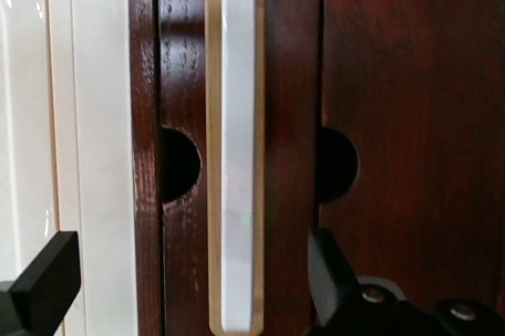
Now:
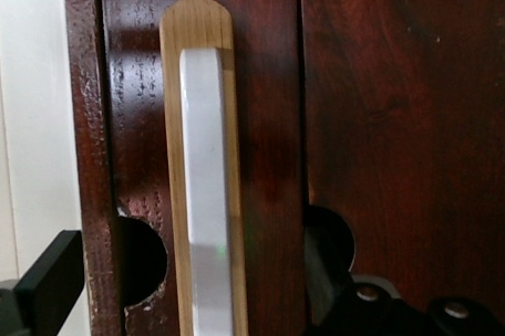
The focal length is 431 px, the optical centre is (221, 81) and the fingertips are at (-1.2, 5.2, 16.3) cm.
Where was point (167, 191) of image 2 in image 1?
[203, 107]
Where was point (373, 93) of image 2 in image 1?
[382, 34]
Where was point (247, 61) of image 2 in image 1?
[276, 2]
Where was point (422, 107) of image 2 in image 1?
[424, 49]
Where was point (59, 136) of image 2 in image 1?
[117, 54]
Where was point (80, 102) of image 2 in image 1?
[135, 29]
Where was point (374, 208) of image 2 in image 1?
[378, 133]
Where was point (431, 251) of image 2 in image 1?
[425, 174]
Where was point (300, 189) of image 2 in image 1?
[315, 113]
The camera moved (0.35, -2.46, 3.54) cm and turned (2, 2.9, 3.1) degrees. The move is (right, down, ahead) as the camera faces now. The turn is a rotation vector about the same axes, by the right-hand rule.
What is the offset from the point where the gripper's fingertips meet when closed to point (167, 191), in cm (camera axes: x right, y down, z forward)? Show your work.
Match in image 1: (203, 107)
Lens distortion: small
Corrected for the turn = (203, 107) rotated by (-2, -2.9, -3.1) degrees = (183, 124)
Parallax in y = 124 - 191 = -67 px
Pixels from centre = 124 - 81 = 43 px
Depth = (focal length * move down - pixels from centre * move ahead) / parallax = (431 * (-2.46) - 43 * 3.54) / (-67) = (-1060.26 - 152.22) / (-67) = -1212.48 / (-67) = 18.1 cm
Right of the camera = (x - centre x) * depth / focal length = (167 - 221) * 18.1 / 431 = -2.3 cm
Down from the camera = (y - centre y) * depth / focal length = (191 - 81) * 18.1 / 431 = 4.6 cm
Offset = (right, down, depth) - fingertips = (-2.3, 4.6, 18.1) - (-1.2, 5.2, 16.3) = (-1.1, -0.6, 1.8) cm
Would closing now pinch that exact spot? no
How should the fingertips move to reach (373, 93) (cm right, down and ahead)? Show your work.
Match in image 1: (382, 34)
Lens distortion: small
Corrected for the turn = (382, 34) rotated by (-2, -2.9, -3.1) degrees = (355, 42)
Parallax in y = 42 - 93 = -51 px
Pixels from centre = 42 - 81 = -39 px
Depth = (focal length * move down - pixels from centre * move ahead) / parallax = (431 * (-2.46) - (-39) * 3.54) / (-51) = (-1060.26 - (-138.06)) / (-51) = -922.2 / (-51) = 18.1 cm
Right of the camera = (x - centre x) * depth / focal length = (373 - 221) * 18.1 / 431 = 6.4 cm
Down from the camera = (y - centre y) * depth / focal length = (93 - 81) * 18.1 / 431 = 0.5 cm
Offset = (right, down, depth) - fingertips = (6.4, 0.5, 18.1) - (-1.2, 5.2, 16.3) = (7.6, -4.7, 1.8) cm
Would closing now pinch that exact spot? no
